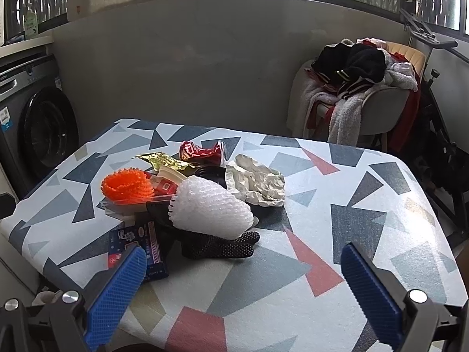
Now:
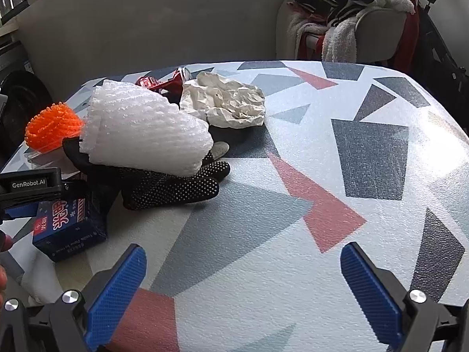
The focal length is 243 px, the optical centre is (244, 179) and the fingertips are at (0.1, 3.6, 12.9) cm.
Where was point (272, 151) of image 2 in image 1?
[287, 227]
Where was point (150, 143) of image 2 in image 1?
[219, 221]
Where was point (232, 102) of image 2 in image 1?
[262, 184]
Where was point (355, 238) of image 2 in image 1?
[335, 290]
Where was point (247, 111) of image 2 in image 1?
[273, 194]
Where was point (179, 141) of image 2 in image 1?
[236, 221]
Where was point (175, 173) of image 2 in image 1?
[225, 238]
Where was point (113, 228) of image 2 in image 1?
[173, 268]
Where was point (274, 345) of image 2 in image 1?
[285, 347]
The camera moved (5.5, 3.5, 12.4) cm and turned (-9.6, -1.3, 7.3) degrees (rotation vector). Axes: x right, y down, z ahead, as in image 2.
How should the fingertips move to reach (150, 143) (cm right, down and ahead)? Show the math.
In image 1: (219, 221)
Lens distortion: too large to triangulate
Depth by eye ≈ 18.2 cm
Right of the camera ≈ -7.5 cm
Down from the camera ≈ -2.9 cm
Offset = (right, down, depth) - fingertips = (-7.5, -2.9, 18.2) - (0.1, 3.6, 12.9) = (-7.6, -6.5, 5.3) cm
Would closing now pinch that exact spot? no
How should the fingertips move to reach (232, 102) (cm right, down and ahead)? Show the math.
In image 1: (262, 184)
Lens distortion: too large to triangulate
Depth by eye ≈ 30.9 cm
Right of the camera ≈ -1.5 cm
Down from the camera ≈ -10.1 cm
Offset = (right, down, depth) - fingertips = (-1.5, -10.1, 30.9) - (0.1, 3.6, 12.9) = (-1.6, -13.7, 18.0) cm
Would closing now pinch that exact spot? no
